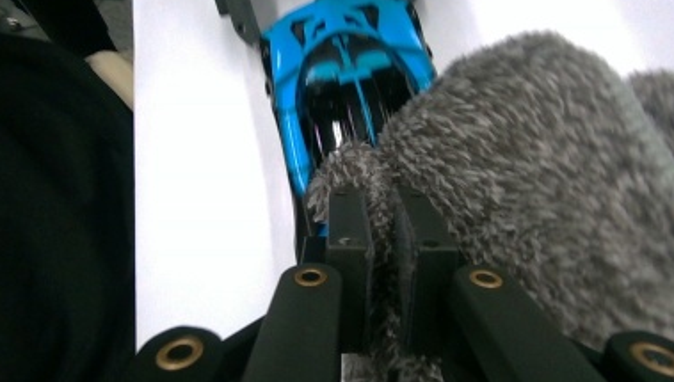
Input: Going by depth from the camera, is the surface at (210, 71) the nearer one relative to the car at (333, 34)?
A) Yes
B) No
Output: B) No
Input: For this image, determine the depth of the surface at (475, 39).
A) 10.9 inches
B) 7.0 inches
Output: B) 7.0 inches
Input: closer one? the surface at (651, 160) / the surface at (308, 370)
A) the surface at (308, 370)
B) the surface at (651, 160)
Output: A) the surface at (308, 370)
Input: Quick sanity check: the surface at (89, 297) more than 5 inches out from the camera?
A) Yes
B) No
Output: A) Yes
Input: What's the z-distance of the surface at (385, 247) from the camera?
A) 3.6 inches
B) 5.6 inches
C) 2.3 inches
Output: A) 3.6 inches
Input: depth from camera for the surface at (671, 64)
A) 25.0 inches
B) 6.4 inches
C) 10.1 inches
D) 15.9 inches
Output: B) 6.4 inches
